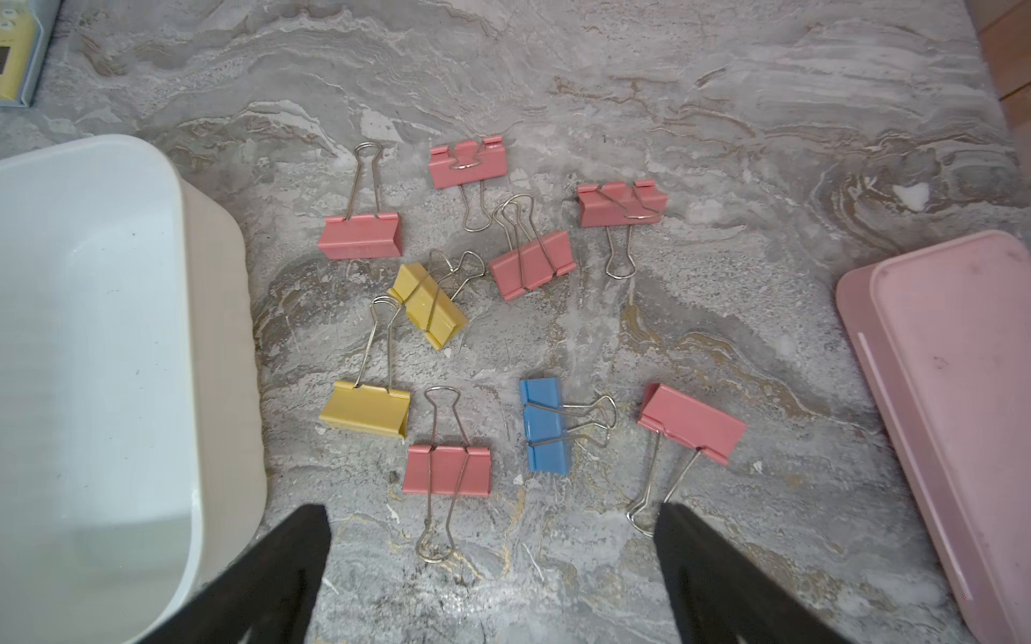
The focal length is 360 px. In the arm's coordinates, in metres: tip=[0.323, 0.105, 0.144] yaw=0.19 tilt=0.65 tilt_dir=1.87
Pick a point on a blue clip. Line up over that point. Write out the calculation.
Blue clip: pixel (549, 457)
Spot straight below the gripper: (514, 445)
Offset right in the picture ≈ 0.021 m
Offset up in the picture ≈ -0.004 m
Picture right, in the arm's axes = (cos(yaw), sin(yaw)) = (cos(0.19), sin(0.19)) = (0.982, 0.189)
Picture up, in the arm's axes = (-sin(yaw), cos(yaw)) = (-0.189, 0.982)
Move = offset right × picture right + offset up × picture up = 0.021 × (0.982, 0.189) + (-0.004) × (-0.189, 0.982) = (0.021, 0.000) m
New position = tip + move = (0.323, 0.105) + (0.021, 0.000) = (0.344, 0.105) m
Length of the move = √(0.021² + 0.000²) = 0.021 m
Lined up before the move (within 0.02 m)? 0.021 ≥ 0.02, so no
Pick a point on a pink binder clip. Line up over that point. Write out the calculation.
Pink binder clip: pixel (356, 235)
Spot straight below the gripper: (514, 445)
Offset right in the picture ≈ -0.103 m
Offset up in the picture ≈ 0.124 m
Picture right, in the arm's axes = (cos(yaw), sin(yaw)) = (cos(0.19), sin(0.19)) = (0.982, 0.189)
Picture up, in the arm's axes = (-sin(yaw), cos(yaw)) = (-0.189, 0.982)
Move = offset right × picture right + offset up × picture up = -0.103 × (0.982, 0.189) + 0.124 × (-0.189, 0.982) = (-0.125, 0.102) m
New position = tip + move = (0.323, 0.105) + (-0.125, 0.102) = (0.198, 0.207) m
Length of the move = √((-0.125)² + 0.102²) = 0.161 m
Lined up before the move (within 0.02 m)? 0.161 ≥ 0.02, so no
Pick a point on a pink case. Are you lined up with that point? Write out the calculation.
Pink case: pixel (921, 343)
Spot straight below the gripper: (514, 445)
Offset right in the picture ≈ 0.221 m
Offset up in the picture ≈ 0.057 m
Picture right, in the arm's axes = (cos(yaw), sin(yaw)) = (cos(0.19), sin(0.19)) = (0.982, 0.189)
Picture up, in the arm's axes = (-sin(yaw), cos(yaw)) = (-0.189, 0.982)
Move = offset right × picture right + offset up × picture up = 0.221 × (0.982, 0.189) + 0.057 × (-0.189, 0.982) = (0.206, 0.098) m
New position = tip + move = (0.323, 0.105) + (0.206, 0.098) = (0.529, 0.203) m
Length of the move = √(0.206² + 0.098²) = 0.228 m
Lined up (within 0.02 m)? 0.228 ≥ 0.02, so no
